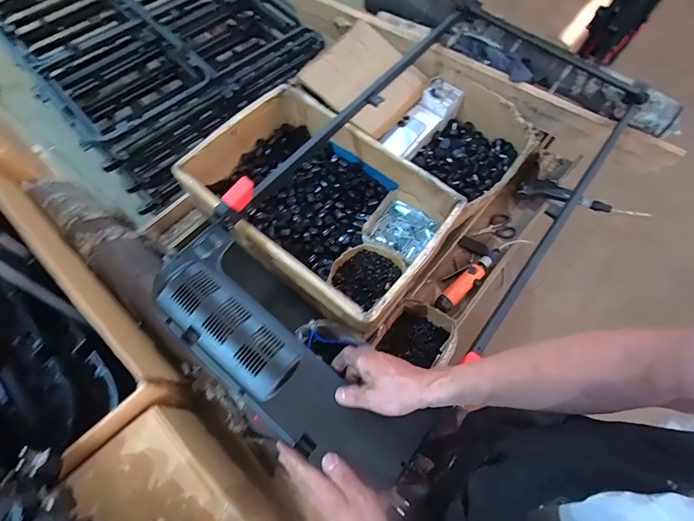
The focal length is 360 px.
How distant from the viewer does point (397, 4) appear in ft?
3.460

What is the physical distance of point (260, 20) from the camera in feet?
6.206

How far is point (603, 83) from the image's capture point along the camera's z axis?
83.9 centimetres

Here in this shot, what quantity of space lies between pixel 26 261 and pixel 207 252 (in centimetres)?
27.2

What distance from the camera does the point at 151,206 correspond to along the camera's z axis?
4.948 feet

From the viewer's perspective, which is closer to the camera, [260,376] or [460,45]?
[260,376]

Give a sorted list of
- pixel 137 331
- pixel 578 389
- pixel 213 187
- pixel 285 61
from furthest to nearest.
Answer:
pixel 285 61
pixel 213 187
pixel 137 331
pixel 578 389

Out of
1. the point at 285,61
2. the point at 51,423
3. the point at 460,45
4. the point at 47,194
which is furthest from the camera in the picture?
the point at 285,61

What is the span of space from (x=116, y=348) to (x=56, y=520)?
20.2 centimetres

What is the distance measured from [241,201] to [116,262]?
25.2 centimetres

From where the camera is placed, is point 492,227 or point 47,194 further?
point 492,227

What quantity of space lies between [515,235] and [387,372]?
660 millimetres

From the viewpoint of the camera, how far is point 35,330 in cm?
53.6

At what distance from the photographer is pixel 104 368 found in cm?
54.3

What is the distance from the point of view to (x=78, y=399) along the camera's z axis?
52.5cm

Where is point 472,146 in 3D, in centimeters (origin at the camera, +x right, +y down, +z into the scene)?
(33.8, -30.6, 97.1)

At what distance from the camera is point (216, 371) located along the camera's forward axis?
0.535m

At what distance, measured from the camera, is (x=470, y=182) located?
3.034ft

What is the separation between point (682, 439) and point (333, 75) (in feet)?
3.152

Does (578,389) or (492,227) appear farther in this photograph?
(492,227)

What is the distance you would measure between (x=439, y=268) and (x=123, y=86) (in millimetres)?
1709

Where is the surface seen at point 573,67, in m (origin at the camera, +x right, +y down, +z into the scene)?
(0.538, -0.458, 0.858)

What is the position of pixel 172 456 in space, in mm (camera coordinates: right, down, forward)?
(-228, 255, 470)
